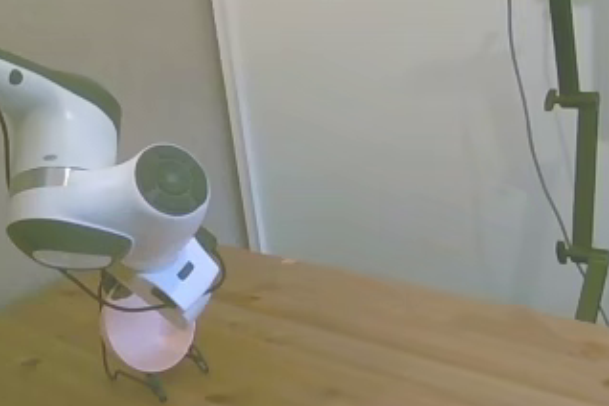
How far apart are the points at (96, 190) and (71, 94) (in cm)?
10.3
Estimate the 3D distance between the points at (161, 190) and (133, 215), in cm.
3.3
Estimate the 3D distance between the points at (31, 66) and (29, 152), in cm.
7.7
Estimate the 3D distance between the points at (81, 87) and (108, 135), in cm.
5.1
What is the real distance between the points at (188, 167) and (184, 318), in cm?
20.9
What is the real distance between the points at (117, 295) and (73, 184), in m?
0.30
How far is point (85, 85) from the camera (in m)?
0.71
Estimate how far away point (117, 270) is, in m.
0.77
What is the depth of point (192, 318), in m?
0.81
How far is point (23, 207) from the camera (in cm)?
65.0
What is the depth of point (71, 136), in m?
0.68
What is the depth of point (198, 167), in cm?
68.2
